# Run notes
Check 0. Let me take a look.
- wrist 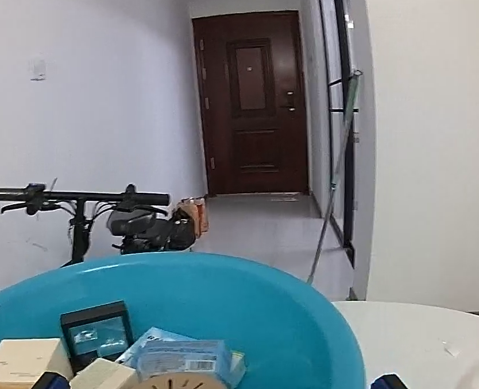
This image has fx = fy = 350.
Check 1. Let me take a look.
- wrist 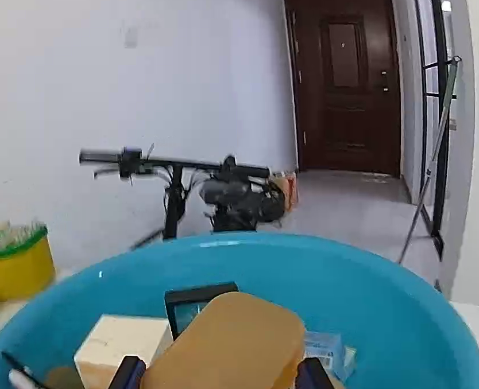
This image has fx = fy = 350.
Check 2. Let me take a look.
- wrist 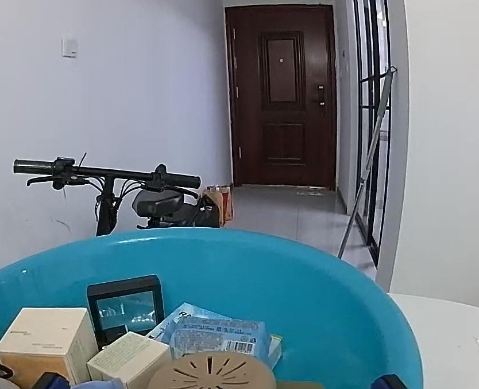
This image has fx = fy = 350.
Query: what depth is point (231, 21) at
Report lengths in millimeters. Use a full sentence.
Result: From where the picture was taken, point (231, 21) is about 3760 millimeters away.
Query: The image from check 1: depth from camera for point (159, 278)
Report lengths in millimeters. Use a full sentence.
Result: The distance between the lens and point (159, 278) is 337 millimeters.
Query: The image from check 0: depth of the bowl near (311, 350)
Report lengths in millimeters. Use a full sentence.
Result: The estimated depth of the bowl near (311, 350) from the camera is 222 millimeters.
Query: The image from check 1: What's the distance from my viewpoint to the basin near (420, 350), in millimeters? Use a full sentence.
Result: The z-distance from the camera to the basin near (420, 350) is 206 millimeters.
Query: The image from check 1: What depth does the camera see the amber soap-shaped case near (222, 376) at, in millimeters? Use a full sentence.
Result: Looking through the camera, the amber soap-shaped case near (222, 376) is about 99 millimeters away.
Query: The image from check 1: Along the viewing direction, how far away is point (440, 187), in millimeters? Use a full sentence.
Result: Point (440, 187) lies at roughly 2142 millimeters from the camera.
